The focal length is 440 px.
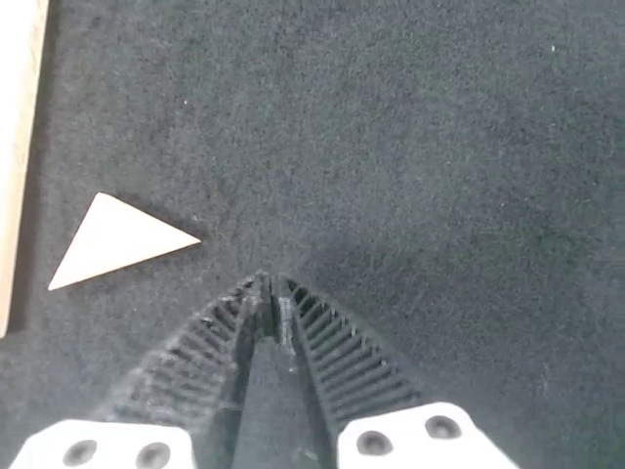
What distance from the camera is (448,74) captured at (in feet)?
0.545

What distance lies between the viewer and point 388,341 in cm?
16.0

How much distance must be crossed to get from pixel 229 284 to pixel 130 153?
57mm

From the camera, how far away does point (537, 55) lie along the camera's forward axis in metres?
0.169

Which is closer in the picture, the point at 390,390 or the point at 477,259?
the point at 390,390

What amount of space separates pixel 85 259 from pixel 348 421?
0.344 ft

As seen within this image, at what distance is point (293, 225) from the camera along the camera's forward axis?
15.9 centimetres

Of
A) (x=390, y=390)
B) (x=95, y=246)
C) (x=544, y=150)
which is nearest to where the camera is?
(x=390, y=390)

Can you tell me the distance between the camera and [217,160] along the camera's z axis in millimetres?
157

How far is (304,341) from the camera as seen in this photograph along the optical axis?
102mm

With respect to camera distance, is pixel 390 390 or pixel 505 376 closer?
pixel 390 390

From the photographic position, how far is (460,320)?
0.162 metres

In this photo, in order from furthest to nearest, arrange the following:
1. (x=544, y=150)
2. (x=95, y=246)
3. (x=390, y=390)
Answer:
(x=544, y=150)
(x=95, y=246)
(x=390, y=390)

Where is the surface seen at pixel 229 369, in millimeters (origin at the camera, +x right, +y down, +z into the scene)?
(-16, 29, 91)

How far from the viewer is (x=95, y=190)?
0.503 feet

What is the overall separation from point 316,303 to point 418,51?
0.349 ft

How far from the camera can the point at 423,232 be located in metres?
0.163

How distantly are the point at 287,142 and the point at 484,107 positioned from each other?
2.96 inches

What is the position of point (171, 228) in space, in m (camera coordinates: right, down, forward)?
(-0.045, 0.000, 0.148)

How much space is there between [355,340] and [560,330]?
105mm

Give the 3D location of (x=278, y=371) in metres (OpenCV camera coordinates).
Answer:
(-0.010, 0.049, 0.151)

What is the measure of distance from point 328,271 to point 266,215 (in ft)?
0.098
